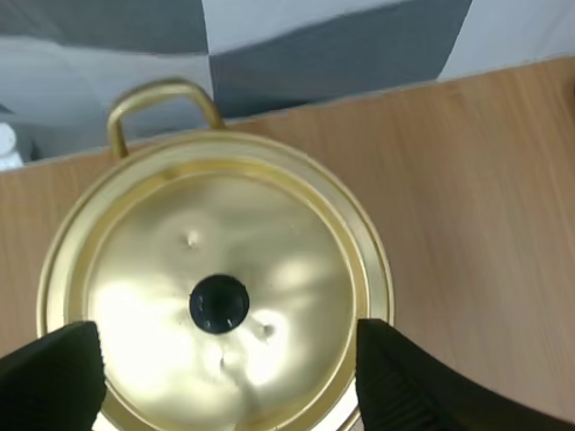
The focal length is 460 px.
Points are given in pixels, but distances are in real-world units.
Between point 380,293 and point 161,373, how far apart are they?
0.115 meters

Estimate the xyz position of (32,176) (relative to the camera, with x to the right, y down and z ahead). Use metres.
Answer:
(-0.164, -0.025, 0.288)

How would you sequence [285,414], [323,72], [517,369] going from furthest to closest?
1. [517,369]
2. [323,72]
3. [285,414]

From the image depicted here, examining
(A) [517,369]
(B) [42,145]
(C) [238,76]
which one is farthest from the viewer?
(B) [42,145]

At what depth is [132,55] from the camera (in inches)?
8.95

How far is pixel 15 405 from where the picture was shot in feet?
0.268

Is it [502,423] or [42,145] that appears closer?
[502,423]

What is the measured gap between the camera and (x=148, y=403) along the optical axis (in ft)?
0.713

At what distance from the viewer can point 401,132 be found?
1.050 ft

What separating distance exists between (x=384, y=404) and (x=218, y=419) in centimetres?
14.5

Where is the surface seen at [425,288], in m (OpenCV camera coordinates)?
(0.093, 0.050, 0.309)

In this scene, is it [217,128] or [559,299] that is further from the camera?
[559,299]

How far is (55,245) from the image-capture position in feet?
0.704

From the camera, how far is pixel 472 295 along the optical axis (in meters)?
0.312

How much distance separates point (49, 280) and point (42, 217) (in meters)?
0.089

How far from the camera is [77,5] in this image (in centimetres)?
19.5

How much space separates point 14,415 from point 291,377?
0.518ft

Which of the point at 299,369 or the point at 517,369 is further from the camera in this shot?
the point at 517,369

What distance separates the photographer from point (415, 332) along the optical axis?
1.000ft

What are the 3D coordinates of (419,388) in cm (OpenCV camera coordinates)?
(2.3, 3.0, 7.8)

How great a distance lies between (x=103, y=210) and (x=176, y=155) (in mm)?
45

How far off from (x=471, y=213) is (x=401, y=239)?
0.054 m

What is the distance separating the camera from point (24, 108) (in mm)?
317
